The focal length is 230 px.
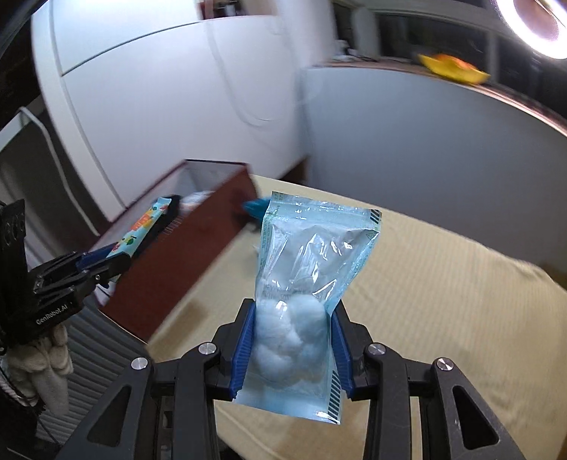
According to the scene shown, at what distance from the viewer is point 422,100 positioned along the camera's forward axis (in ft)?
1.504

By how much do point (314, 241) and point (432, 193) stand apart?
670 millimetres

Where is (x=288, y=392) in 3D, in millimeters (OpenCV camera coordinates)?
(2, 81, 96)

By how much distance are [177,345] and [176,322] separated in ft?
0.121

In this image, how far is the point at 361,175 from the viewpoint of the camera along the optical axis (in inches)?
29.71

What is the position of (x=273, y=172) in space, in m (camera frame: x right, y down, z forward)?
(-0.031, -0.180, 0.708)

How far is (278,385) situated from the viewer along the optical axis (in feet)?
0.319

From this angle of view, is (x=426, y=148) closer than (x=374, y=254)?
No

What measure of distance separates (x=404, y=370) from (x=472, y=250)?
329 mm

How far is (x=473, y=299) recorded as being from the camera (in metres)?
0.222

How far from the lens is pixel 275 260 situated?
12.8 cm

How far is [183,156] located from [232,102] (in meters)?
0.179

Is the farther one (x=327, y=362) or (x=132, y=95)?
(x=132, y=95)

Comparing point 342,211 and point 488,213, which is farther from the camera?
point 488,213

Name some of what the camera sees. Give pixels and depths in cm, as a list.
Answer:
- tube [143, 224]: 21.0 cm
- blue toy [254, 207]: 36.4 cm
- bed [459, 303]: 22.4 cm
- dark red box [200, 243]: 32.6 cm

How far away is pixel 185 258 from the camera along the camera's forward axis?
309 millimetres

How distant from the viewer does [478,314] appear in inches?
8.09

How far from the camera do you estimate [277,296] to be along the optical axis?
116mm
